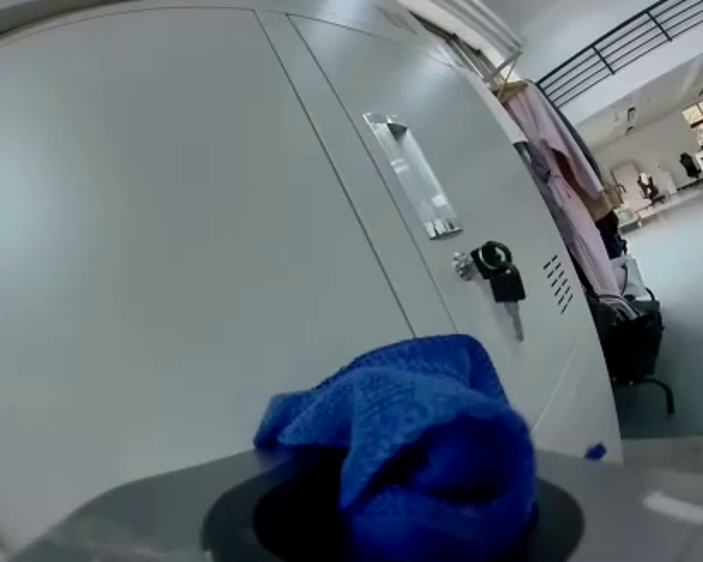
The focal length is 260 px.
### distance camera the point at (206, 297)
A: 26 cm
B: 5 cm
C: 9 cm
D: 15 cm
C

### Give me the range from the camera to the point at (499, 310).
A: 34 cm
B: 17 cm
B

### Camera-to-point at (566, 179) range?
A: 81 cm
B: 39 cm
A

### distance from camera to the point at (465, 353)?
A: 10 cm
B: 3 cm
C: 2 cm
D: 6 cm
A

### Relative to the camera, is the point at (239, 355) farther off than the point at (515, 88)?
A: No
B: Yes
A

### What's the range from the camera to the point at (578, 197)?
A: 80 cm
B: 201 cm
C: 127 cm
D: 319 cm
A

